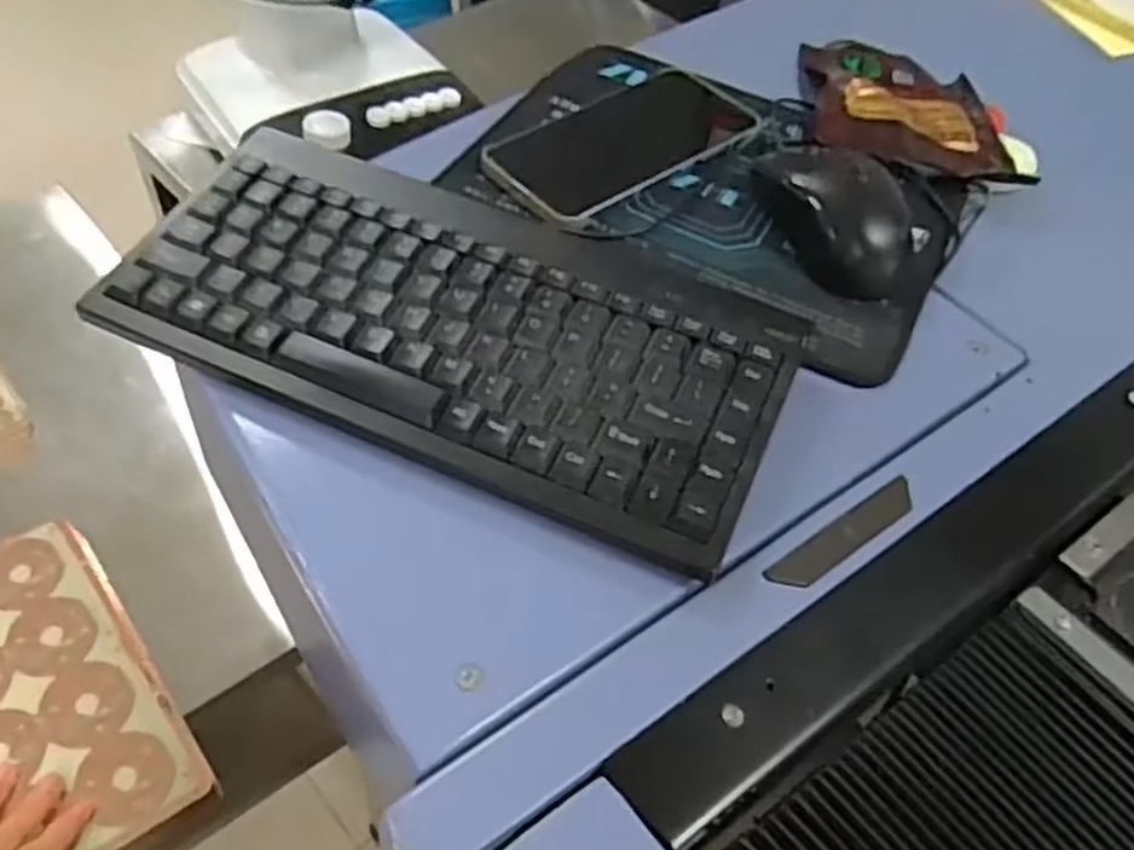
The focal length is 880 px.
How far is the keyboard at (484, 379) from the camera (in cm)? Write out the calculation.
Edge pixels: (163, 218), (760, 466)
True size: about 29.1 cm
Size in the image = sqrt((760 - 163)^2 + (466 - 218)^2) = 646 px
Distance = focal length * true size / size in the image = 880 * 29.1 / 646 = 39.6 cm
